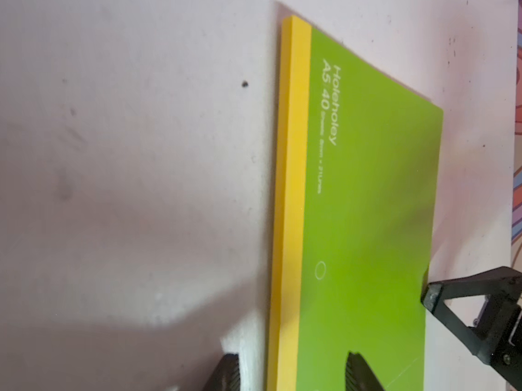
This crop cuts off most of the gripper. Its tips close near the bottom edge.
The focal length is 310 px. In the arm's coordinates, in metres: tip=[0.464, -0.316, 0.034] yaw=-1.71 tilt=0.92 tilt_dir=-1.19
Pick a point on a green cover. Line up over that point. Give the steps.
Green cover: at (367, 212)
Where the gripper would land: (257, 354)
Offset right in the image ≈ 0.064 m
Offset up in the image ≈ 0.039 m
Image right, in the arm's axes = (cos(yaw), sin(yaw)) = (cos(-1.71), sin(-1.71)) = (-0.139, -0.990)
Image up, in the arm's axes = (-sin(yaw), cos(yaw)) = (0.990, -0.139)
Move = offset right × image right + offset up × image up = 0.064 × (-0.139, -0.990) + 0.039 × (0.990, -0.139) = (0.030, -0.069) m
Goal = tip + move = (0.464, -0.316) + (0.030, -0.069) = (0.494, -0.385) m
Distance to move = √(0.030² + (-0.069)²) = 0.075 m
Lined up before the move (within 0.02 m)? 0.075 ≥ 0.02, so no
